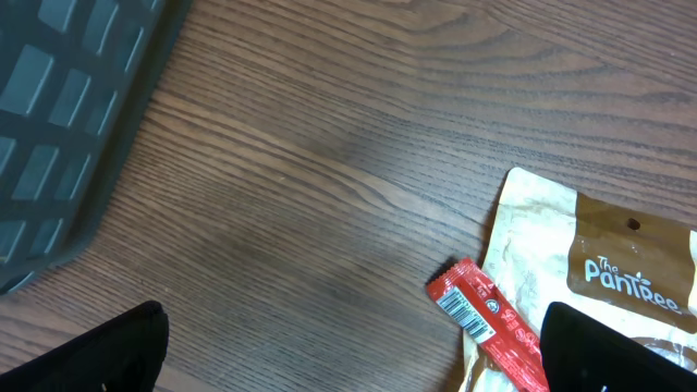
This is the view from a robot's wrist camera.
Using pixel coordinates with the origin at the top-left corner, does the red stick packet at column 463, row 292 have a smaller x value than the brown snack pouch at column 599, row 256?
yes
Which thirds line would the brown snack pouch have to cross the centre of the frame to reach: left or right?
left
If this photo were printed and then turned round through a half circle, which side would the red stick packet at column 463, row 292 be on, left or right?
left
